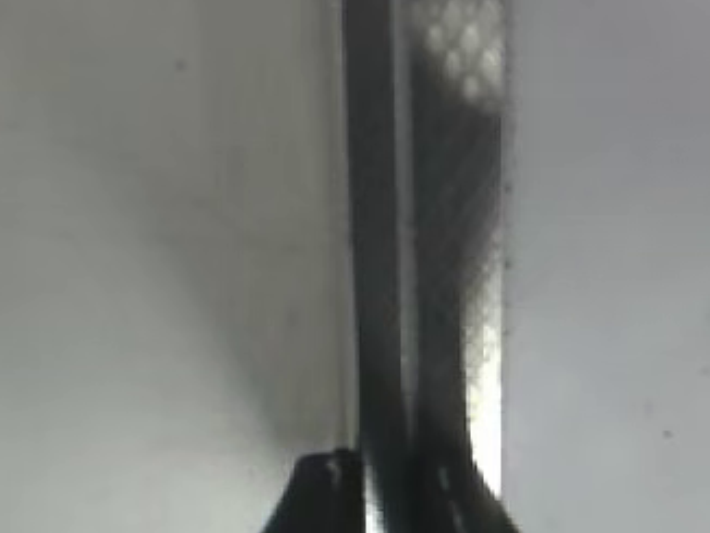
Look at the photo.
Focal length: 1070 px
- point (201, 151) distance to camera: 11 centimeters
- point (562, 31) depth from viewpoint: 11 centimeters
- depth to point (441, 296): 12 centimeters
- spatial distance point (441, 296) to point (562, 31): 3 centimeters
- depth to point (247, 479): 13 centimeters
